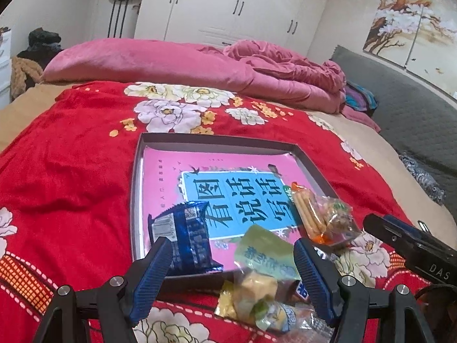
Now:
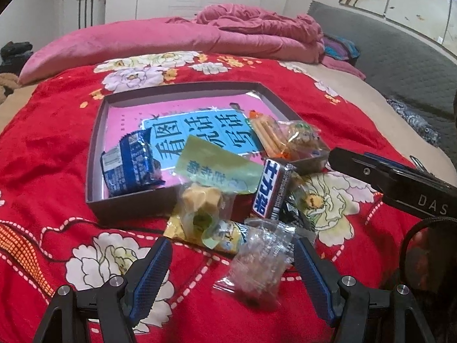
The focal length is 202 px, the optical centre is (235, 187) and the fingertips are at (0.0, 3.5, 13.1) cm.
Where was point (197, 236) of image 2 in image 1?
[250, 318]
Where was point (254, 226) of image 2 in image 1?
[304, 315]
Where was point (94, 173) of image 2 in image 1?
[135, 233]
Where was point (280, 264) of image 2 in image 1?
out of view
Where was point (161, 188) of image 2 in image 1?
[218, 272]
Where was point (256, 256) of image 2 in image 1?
[304, 339]
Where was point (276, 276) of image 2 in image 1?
out of view
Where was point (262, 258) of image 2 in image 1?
[310, 341]
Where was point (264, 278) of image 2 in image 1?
out of view
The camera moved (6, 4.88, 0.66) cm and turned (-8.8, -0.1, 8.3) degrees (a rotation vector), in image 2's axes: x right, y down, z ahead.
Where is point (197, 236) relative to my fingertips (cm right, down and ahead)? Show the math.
Match in image 1: (250, 318)
Lens distortion: too large to triangulate
Estimated depth ≈ 16.1 cm
Right of the camera ≈ -3.1 cm
Down from the camera ≈ 4.1 cm
Offset = (right, down, depth) - fingertips = (-3.1, 4.1, 16.1) - (0.0, 3.5, 13.1) = (-3.1, 0.6, 3.0) cm
Would the fingertips close on that exact spot? no
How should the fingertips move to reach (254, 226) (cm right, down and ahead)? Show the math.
Match in image 1: (304, 315)
Lens distortion: too large to triangulate
Estimated depth ≈ 15.1 cm
Right of the camera = (x - centre x) · depth / focal length = (254 - 235) · 15.1 / 202 = 1.4 cm
Down from the camera = (y - centre y) · depth / focal length = (226 - 187) · 15.1 / 202 = 2.9 cm
Offset = (right, down, depth) - fingertips = (1.4, 2.9, 15.1) - (0.0, 3.5, 13.1) = (1.4, -0.6, 2.0) cm
Would the fingertips close on that exact spot? no
